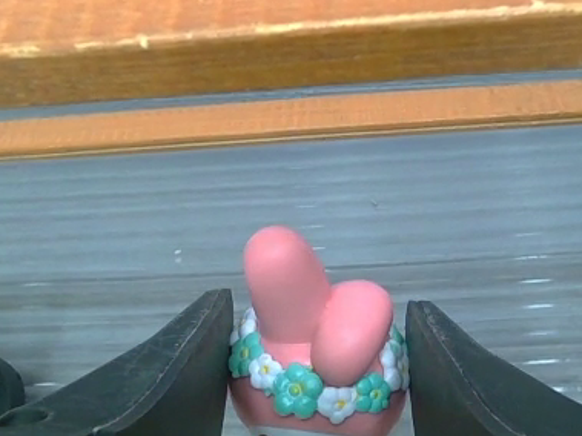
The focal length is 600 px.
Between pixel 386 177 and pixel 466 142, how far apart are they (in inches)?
1.49

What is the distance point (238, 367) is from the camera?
0.431 feet

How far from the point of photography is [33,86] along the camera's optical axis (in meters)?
0.07

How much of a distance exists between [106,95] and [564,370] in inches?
6.84

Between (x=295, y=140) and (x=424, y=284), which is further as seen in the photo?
(x=295, y=140)

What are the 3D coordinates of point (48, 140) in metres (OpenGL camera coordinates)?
(-0.107, 0.034, -0.275)

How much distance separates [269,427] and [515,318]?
0.11 meters

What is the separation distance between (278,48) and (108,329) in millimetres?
177

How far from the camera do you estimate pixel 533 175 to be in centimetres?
23.8

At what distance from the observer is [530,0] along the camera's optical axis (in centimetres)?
6.5

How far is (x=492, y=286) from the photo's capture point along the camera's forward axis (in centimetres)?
21.3

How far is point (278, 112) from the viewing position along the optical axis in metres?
0.27

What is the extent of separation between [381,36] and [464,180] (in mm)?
185

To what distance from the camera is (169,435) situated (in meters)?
0.09

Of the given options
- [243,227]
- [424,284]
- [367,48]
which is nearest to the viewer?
[367,48]

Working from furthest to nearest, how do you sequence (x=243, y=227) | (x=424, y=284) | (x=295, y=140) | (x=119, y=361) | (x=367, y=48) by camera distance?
1. (x=295, y=140)
2. (x=243, y=227)
3. (x=424, y=284)
4. (x=119, y=361)
5. (x=367, y=48)

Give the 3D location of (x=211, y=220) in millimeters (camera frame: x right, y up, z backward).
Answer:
(-32, -1, -248)

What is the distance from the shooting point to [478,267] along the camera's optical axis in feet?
0.72

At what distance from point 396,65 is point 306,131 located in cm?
19.1

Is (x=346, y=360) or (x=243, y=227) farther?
(x=243, y=227)

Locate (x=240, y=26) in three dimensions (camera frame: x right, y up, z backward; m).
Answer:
(-0.005, 0.021, -0.068)

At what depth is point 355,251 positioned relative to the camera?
0.755 feet
